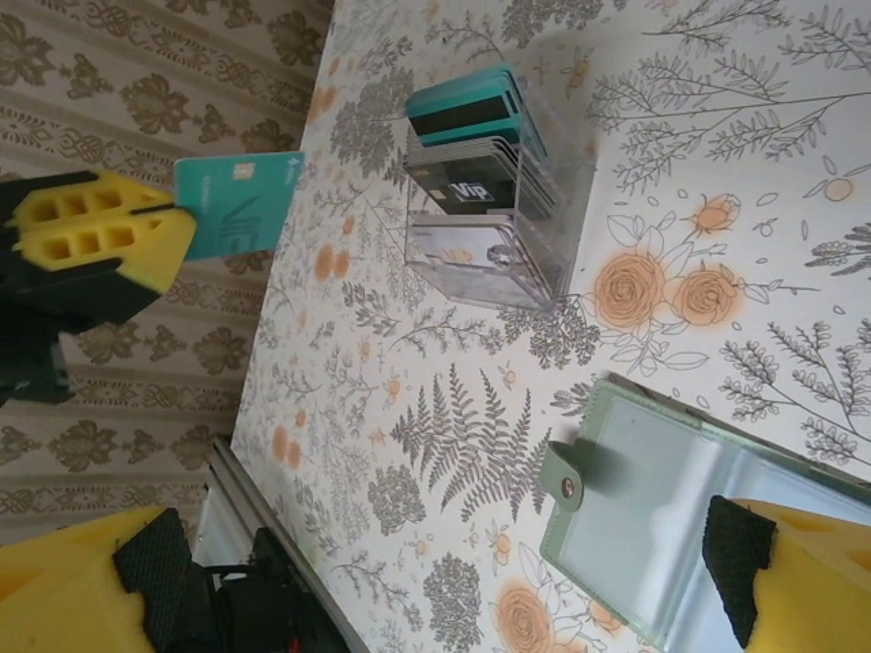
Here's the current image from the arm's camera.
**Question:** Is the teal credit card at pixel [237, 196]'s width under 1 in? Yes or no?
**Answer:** no

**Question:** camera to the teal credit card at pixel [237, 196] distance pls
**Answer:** about 0.247 m

